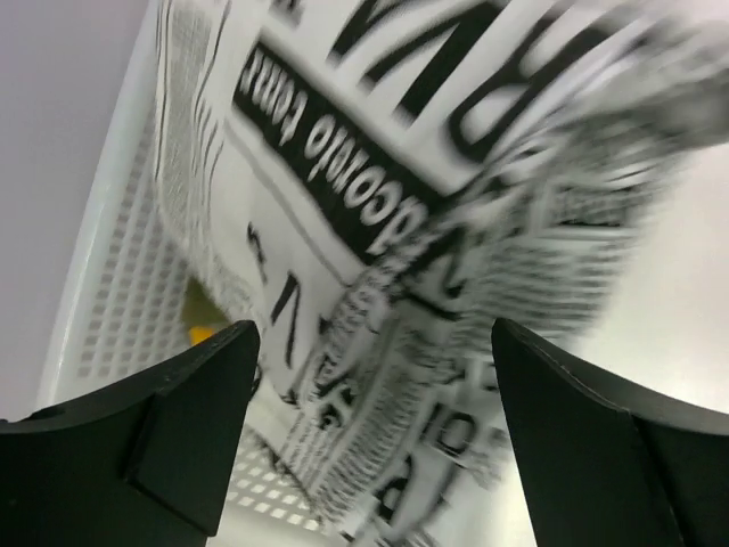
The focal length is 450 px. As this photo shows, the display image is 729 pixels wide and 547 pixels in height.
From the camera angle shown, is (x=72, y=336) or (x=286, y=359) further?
(x=72, y=336)

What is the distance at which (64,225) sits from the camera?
29.9cm

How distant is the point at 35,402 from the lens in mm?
289

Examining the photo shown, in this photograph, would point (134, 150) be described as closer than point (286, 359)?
No

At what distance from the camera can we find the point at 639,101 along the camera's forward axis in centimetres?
12.4

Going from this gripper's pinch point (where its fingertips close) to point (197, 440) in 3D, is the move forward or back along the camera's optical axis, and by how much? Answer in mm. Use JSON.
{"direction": "back", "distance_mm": 48}

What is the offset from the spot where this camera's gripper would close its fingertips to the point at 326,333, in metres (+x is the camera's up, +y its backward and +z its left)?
(-0.003, -0.021, 0.018)

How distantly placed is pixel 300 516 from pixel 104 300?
0.183 m

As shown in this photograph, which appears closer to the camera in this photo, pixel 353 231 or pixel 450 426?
pixel 353 231

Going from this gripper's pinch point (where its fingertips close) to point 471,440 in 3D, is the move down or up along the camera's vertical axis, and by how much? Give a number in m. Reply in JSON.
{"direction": "down", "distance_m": 0.050}

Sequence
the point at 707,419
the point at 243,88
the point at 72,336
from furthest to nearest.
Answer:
the point at 72,336 > the point at 243,88 > the point at 707,419

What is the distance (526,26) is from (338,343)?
0.390ft

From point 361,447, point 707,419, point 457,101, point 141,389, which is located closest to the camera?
point 707,419

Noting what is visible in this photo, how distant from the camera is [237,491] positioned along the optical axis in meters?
0.254

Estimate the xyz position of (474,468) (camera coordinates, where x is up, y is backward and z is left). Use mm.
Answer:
(-81, -184, -43)

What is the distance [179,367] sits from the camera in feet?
0.330

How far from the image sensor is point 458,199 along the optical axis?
0.128m

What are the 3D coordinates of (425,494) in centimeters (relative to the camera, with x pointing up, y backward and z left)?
(-9.3, -18.7, -2.3)

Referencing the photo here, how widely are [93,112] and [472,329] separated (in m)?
0.302

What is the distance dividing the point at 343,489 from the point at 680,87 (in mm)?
199

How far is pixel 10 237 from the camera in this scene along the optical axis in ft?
0.872

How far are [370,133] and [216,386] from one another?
0.087m

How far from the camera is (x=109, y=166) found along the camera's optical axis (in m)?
0.278

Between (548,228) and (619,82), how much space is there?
71 mm

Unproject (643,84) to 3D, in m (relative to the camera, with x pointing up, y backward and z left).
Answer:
(0.051, -0.118, -0.073)

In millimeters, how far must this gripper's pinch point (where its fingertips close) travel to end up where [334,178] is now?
53

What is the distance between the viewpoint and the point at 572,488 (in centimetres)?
8.9
